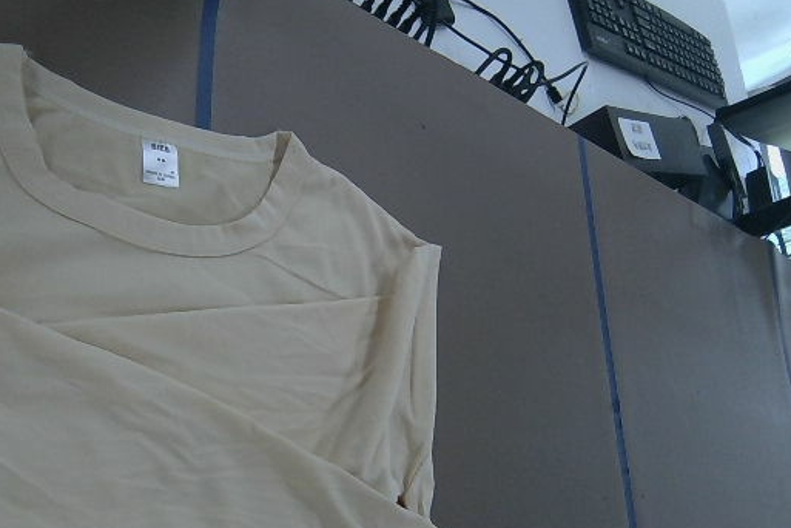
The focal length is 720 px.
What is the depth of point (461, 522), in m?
0.462
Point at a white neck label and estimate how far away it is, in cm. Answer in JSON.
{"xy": [161, 162], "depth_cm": 39.2}
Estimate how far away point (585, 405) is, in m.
0.582
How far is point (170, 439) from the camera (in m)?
0.349
